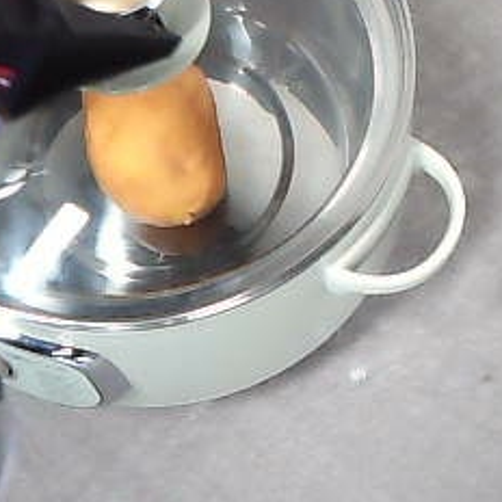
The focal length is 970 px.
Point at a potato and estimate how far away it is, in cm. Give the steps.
Location: (154, 146)
Edge pixels: (91, 168), (219, 138)
Size in pixels = √((219 − 91)² + (168 − 138)²) = 131 px
Actual size ≈ 5.9 cm
Depth = focal length × actual size ÷ size in pixels = 970 × 5.9 ÷ 131 = 43.7 cm
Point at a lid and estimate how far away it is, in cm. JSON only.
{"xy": [9, 228], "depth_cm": 45.5}
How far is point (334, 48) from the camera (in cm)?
45.9
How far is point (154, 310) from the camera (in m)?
0.367
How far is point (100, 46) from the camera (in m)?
0.344
